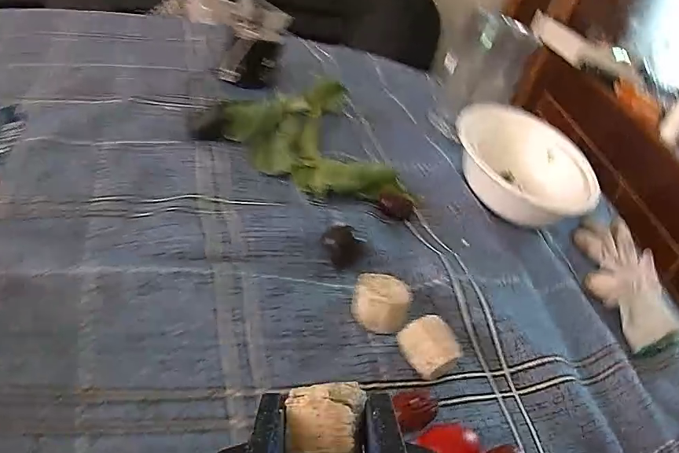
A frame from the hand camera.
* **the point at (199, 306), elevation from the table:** 0 millimetres
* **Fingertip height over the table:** 86 millimetres
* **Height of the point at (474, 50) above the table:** 94 millimetres
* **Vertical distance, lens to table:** 199 millimetres
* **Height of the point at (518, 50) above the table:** 117 millimetres
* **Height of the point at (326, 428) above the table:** 102 millimetres
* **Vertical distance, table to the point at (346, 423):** 104 millimetres
